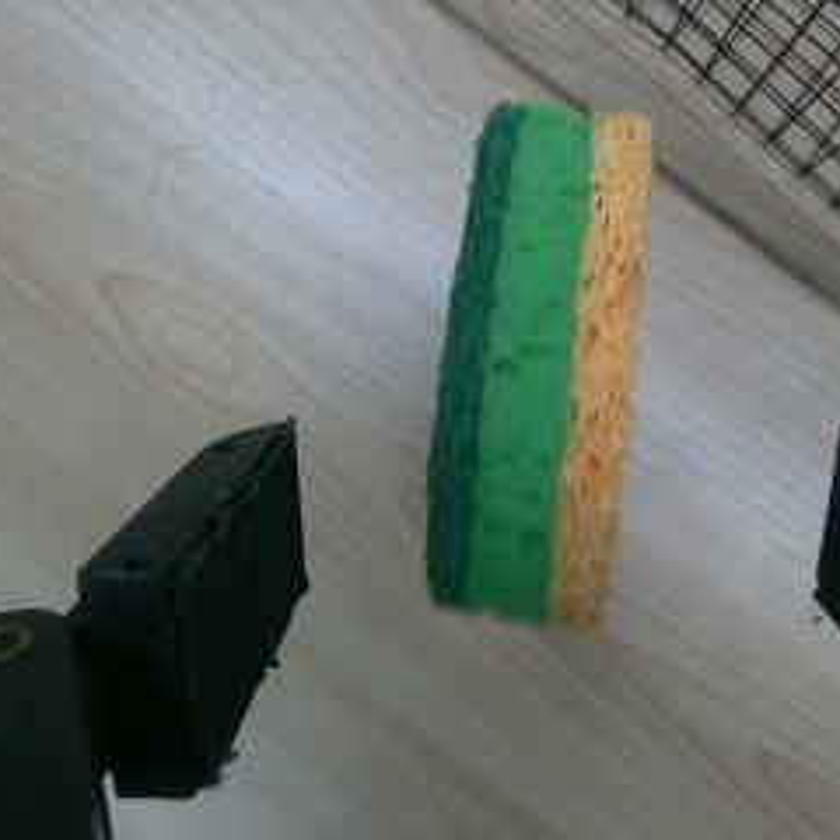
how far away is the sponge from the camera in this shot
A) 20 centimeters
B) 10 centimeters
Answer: B) 10 centimeters
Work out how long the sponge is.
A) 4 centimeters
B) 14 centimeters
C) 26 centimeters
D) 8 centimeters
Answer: D) 8 centimeters
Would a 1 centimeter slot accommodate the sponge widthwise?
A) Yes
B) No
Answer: B) No
